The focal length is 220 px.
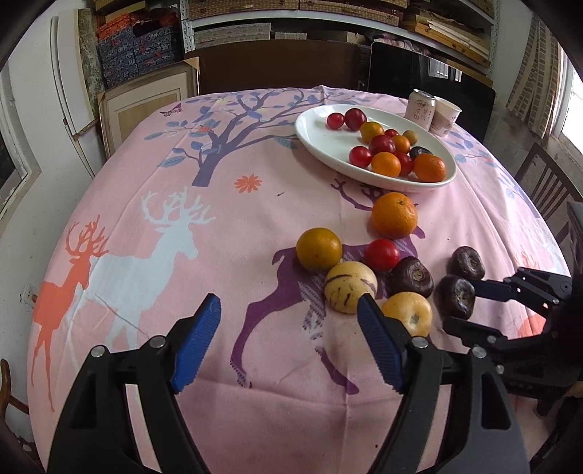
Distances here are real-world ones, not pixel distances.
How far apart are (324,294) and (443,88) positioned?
2491 mm

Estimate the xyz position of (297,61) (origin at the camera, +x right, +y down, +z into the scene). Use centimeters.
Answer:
(4.3, -89.1, 85.4)

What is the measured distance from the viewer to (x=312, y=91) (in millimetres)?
480

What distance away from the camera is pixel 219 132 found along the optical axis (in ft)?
1.15

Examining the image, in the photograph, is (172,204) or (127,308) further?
(172,204)

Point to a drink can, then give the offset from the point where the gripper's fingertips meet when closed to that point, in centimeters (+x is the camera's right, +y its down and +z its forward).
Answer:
(422, 106), offset (28.3, -31.8, 21.9)

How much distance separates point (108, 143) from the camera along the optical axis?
91.5cm

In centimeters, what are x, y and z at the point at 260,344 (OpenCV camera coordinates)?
(-2.1, 7.6, 15.1)

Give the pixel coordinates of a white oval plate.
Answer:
(317, 140)

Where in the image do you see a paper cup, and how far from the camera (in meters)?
(445, 116), 0.351 meters

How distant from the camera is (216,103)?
444 millimetres

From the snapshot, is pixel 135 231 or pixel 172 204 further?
pixel 172 204

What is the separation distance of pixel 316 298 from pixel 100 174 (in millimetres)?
403

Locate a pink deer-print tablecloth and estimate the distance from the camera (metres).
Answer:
(226, 226), 0.218 metres

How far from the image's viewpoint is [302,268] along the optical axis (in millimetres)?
193

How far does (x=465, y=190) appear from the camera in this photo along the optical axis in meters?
0.27

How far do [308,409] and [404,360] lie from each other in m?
0.10

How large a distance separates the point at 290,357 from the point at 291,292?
0.05 metres

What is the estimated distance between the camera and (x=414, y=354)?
0.07 meters

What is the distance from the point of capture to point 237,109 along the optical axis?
0.42 metres
